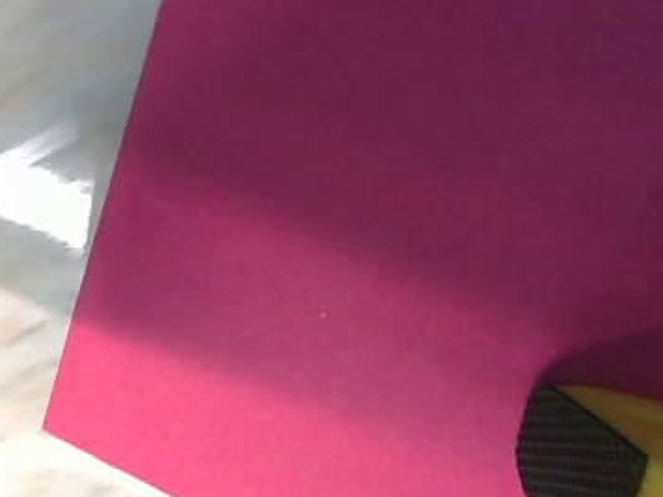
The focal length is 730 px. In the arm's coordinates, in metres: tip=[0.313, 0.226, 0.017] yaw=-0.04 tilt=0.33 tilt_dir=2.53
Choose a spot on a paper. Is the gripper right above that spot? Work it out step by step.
Paper: pixel (472, 67)
Where the gripper would land: (263, 374)
Error right in the picture ≈ 0.025 m
Error up in the picture ≈ 0.045 m
Picture right, in the arm's axes = (cos(yaw), sin(yaw)) = (cos(-0.04), sin(-0.04)) = (0.999, -0.040)
Picture up, in the arm's axes = (-sin(yaw), cos(yaw)) = (0.040, 0.999)
Move = error right × picture right + error up × picture up = 0.025 × (0.999, -0.040) + 0.045 × (0.040, 0.999) = (0.027, 0.044) m
Goal = tip + move = (0.313, 0.226) + (0.027, 0.044) = (0.340, 0.270) m
Distance to move = √(0.027² + 0.044²) = 0.052 m
Lined up (within 0.02 m)? 0.052 ≥ 0.02, so no
